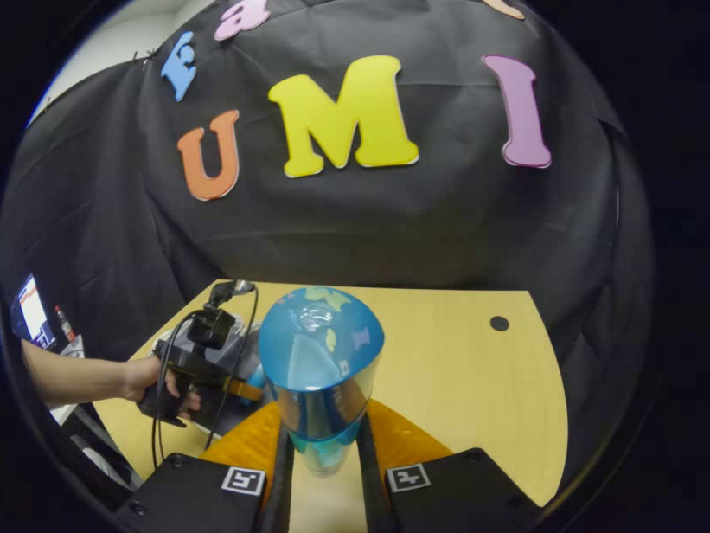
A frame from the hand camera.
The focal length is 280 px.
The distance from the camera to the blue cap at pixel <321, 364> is 7 cm.
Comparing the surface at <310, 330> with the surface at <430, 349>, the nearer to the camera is the surface at <310, 330>.
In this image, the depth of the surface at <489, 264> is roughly 72 cm.
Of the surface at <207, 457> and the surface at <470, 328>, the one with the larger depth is the surface at <470, 328>.
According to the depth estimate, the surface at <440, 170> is 64 cm from the camera.
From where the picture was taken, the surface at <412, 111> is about 59 cm away.
